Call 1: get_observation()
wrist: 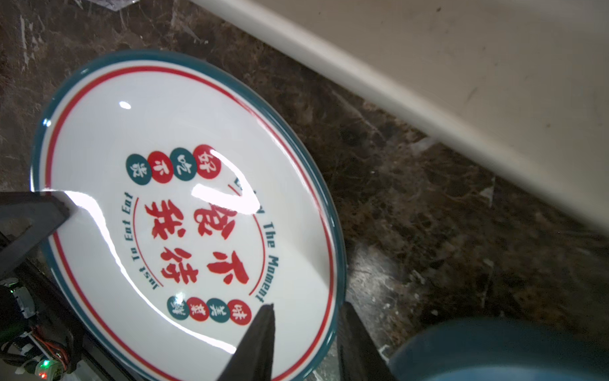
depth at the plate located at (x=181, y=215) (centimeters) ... 14.1
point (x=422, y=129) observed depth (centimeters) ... 10.5
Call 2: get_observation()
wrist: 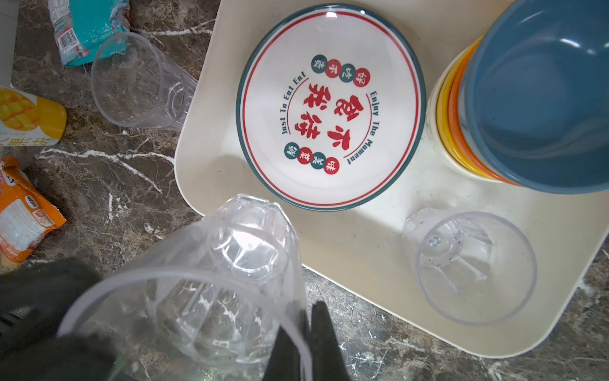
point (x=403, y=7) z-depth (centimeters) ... 20.5
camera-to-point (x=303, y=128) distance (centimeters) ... 25.7
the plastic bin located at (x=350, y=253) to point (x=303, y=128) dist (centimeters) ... 15.0
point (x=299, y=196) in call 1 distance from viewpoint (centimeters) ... 10.7
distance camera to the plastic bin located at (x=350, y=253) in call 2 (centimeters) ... 27.3
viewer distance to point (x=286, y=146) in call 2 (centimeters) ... 26.2
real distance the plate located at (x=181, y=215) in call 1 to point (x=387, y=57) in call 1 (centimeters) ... 14.2
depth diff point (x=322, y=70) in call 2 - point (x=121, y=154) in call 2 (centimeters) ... -8.4
